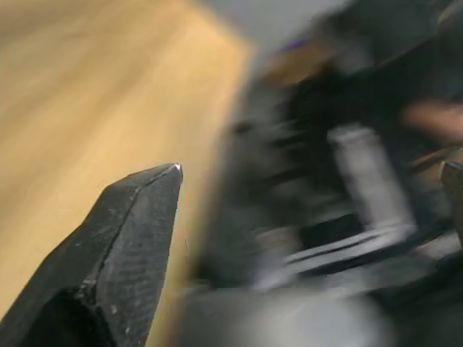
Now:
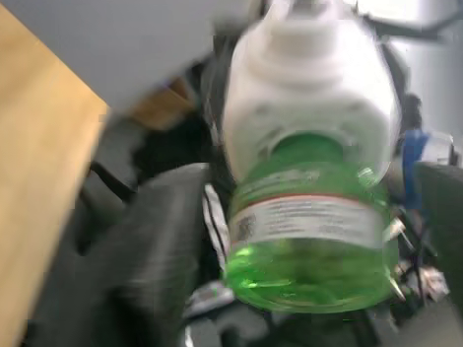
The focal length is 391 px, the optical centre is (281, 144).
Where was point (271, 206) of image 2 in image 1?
moved
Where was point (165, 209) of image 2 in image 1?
on the gripper
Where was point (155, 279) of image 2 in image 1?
on the gripper
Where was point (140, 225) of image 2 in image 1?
on the gripper
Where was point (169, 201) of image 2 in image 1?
on the gripper
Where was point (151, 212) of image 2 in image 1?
on the gripper
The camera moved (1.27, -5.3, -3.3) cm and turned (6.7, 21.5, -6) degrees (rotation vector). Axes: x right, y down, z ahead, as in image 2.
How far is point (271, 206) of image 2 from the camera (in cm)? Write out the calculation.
Same point in image 1: it moved, so can't triangulate
Depth by eye ≈ 8.2 cm
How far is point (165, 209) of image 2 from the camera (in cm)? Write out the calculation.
Same point in image 1: it moves with the camera, so can't triangulate
Depth by eye ≈ 7.7 cm
